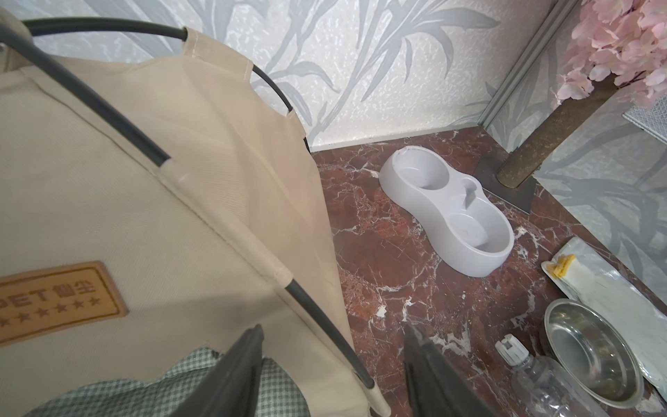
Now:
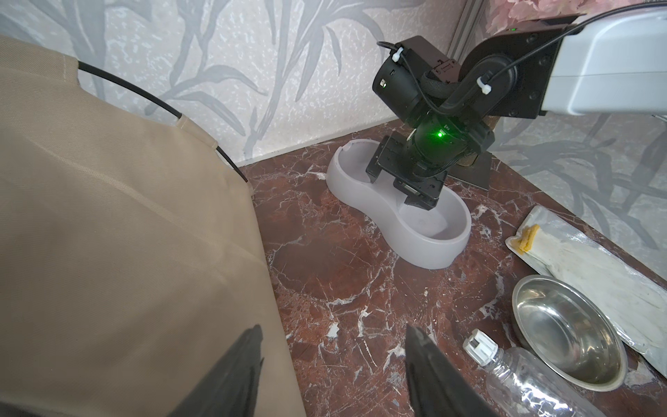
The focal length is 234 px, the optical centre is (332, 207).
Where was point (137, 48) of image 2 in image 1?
[248, 40]
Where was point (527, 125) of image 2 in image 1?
[577, 159]
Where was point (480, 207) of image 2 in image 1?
[520, 229]
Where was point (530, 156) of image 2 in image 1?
[574, 188]
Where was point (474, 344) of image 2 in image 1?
[507, 346]
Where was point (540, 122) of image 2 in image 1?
[591, 158]
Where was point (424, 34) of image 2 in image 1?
[490, 54]
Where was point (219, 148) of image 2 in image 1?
[305, 139]
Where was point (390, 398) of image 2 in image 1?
hidden
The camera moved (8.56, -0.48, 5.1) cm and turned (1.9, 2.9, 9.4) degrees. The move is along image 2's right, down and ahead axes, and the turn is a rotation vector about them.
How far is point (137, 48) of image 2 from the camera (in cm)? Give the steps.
Same point in image 1: (248, 40)
Lens distortion: small, but non-square pixels can throw off triangulation
Estimated depth ≈ 34.4 cm
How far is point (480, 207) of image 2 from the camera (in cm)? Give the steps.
Same point in image 1: (520, 229)
Lens distortion: small
Corrected for the turn = (520, 229) rotated by (-1.9, -2.9, -9.4) degrees = (503, 207)
Disparity in x = 503 − 480 = 23 px
Pixels from centre = 503 − 332 = 171 px
Depth = (focal length × move right − pixels from centre × move ahead) / disparity = (234 × 8.56 − 171 × 5.1) / 23 = (2003.04 − 872.1) / 23 = 1130.94 / 23 = 49.2 cm
